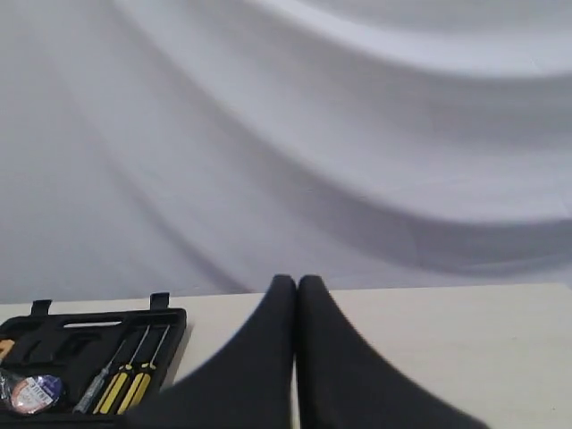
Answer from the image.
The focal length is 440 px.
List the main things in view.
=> Black case with tools, pale tabletop, white cloth, dark gripper
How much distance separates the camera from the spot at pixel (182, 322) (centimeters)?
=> 60.1 cm
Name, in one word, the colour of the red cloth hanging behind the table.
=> White
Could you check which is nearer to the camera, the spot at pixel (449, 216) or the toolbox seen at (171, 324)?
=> the toolbox seen at (171, 324)
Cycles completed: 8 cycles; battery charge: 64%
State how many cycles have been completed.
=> 8 cycles
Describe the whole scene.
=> A pale tabletop stands in front of a draped white cloth. An open black case at the lower left holds slim tools with black and yellow parts and a roundish item in clear wrapping. A dark, pointed gripper part reaches up from the bottom centre, and the right side of the table is empty.
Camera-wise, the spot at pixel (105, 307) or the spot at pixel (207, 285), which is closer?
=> the spot at pixel (105, 307)
